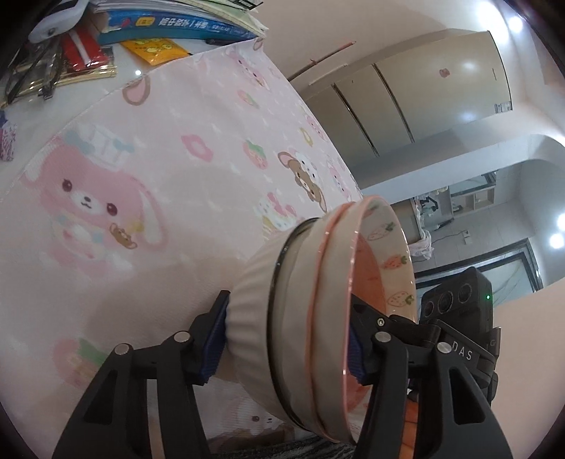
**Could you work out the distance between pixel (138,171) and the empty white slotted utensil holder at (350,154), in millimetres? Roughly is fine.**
not in the image

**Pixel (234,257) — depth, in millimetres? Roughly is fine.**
140

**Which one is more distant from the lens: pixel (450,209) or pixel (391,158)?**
pixel (450,209)

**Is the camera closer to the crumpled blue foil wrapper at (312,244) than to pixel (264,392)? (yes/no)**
not in view

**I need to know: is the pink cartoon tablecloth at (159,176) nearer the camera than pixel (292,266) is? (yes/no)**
no

